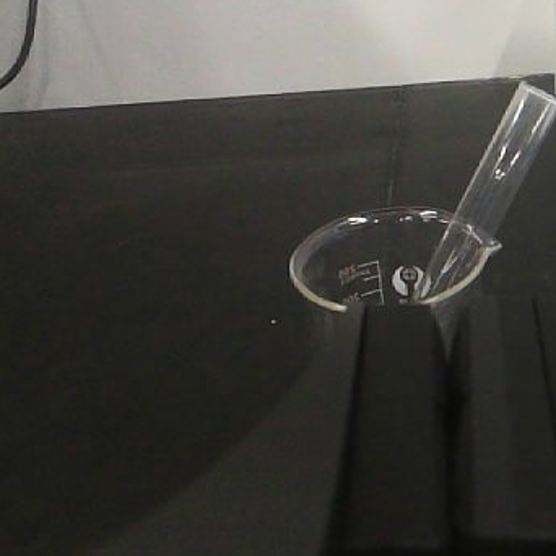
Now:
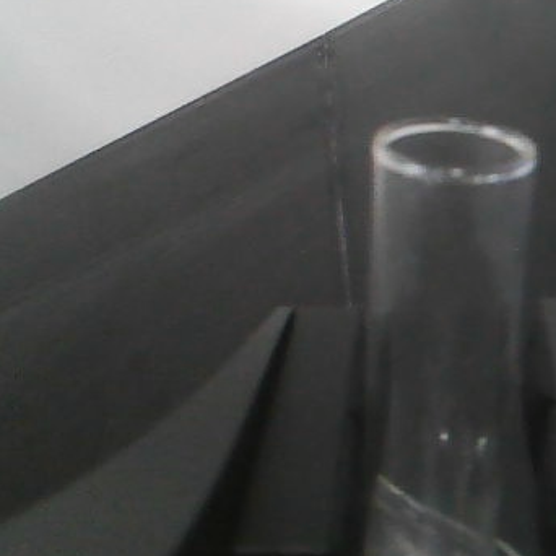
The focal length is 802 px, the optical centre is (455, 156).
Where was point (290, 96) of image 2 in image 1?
[368, 114]
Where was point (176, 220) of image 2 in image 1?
[271, 157]
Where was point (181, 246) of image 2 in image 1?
[274, 171]
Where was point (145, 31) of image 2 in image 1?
[286, 33]
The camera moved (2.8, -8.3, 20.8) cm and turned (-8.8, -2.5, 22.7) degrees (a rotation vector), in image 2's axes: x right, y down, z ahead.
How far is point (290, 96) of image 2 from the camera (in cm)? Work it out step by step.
In image 1: (368, 114)
Lens distortion: small
With the camera's turn undone = (368, 114) rotated by (8.8, 2.5, -22.7) degrees = (367, 23)
Parallax in x = 367 − 290 = 77 px
Pixels from centre = 367 − 455 = -88 px
Depth = (focal length × move right − pixels from centre × move ahead) / parallax = (802 × 2.8 − (-88) × 20.8) / 77 = (2245.6 − (-1830.4)) / 77 = 4076 / 77 = 52.9 cm
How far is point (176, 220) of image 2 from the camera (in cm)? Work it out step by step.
In image 1: (271, 157)
Lens distortion: small
With the camera's turn undone = (271, 157) rotated by (8.8, 2.5, -22.7) degrees = (296, 101)
Parallax in x = 296 − 176 = 120 px
Pixels from centre = 296 − 455 = -159 px
Depth = (focal length × move right − pixels from centre × move ahead) / parallax = (802 × 2.8 − (-159) × 20.8) / 120 = (2245.6 − (-3307.2)) / 120 = 5552.8 / 120 = 46.3 cm
